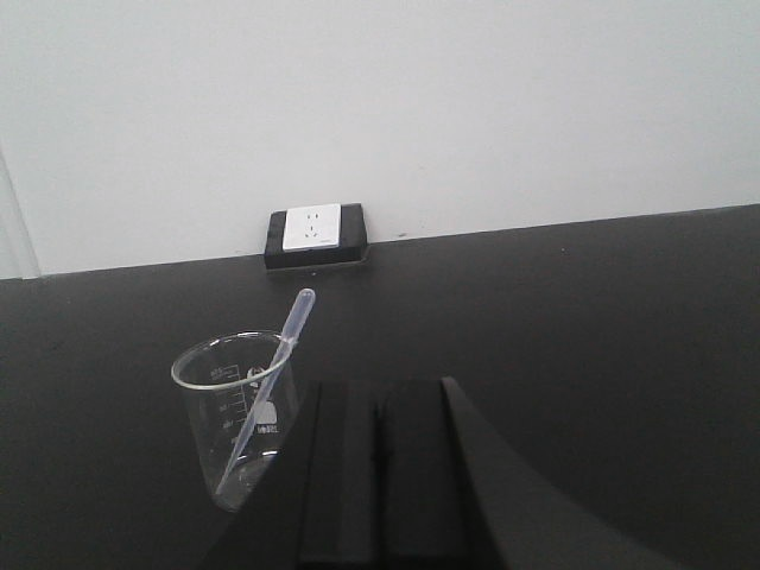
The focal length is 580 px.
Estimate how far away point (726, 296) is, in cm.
57.6
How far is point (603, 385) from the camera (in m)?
0.451
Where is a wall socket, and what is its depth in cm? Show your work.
Position in the image: (312, 226)
Endpoints: (284, 228), (340, 228)
Apparent size = 340 - 284 = 56 px
Actual size ≈ 8.6 cm
Distance from the camera = focal length · actual size / apparent size = 580 · 8.6 / 56 = 89.1 cm
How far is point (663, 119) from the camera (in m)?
0.828
